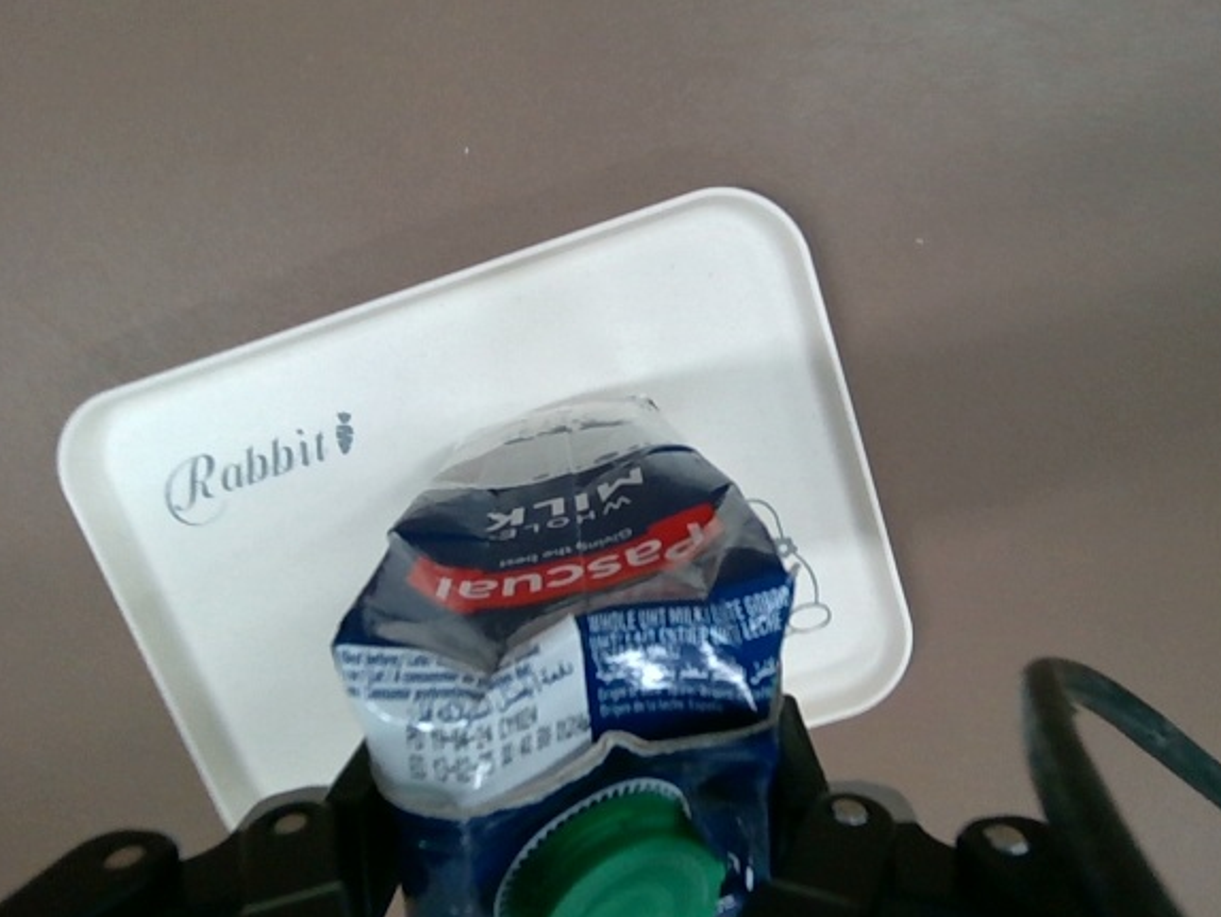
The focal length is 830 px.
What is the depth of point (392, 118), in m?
0.303
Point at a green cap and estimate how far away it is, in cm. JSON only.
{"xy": [622, 884], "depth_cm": 10.7}
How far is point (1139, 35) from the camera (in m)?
0.294
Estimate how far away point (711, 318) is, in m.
0.312
